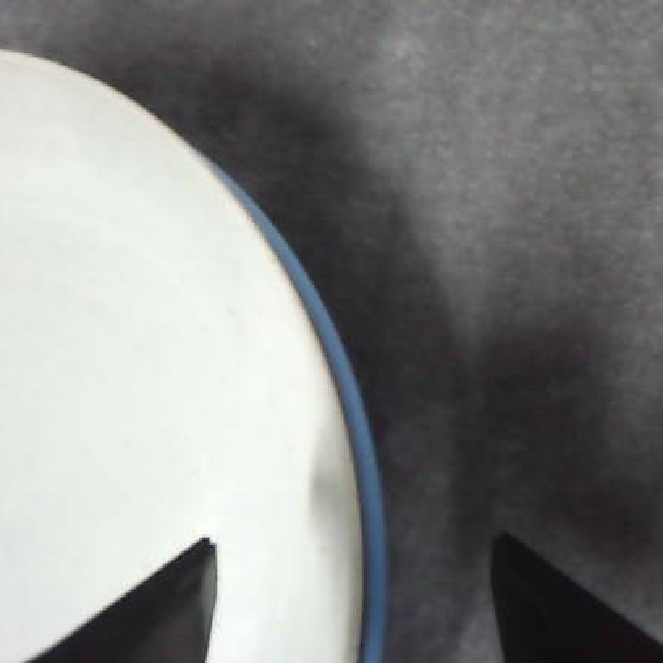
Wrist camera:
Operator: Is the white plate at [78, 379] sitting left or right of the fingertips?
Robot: left
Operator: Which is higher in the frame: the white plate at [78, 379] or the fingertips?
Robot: the white plate at [78, 379]
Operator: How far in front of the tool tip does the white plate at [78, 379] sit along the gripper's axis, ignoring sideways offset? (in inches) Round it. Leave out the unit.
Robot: 2
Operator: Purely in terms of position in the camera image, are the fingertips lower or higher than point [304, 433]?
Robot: lower
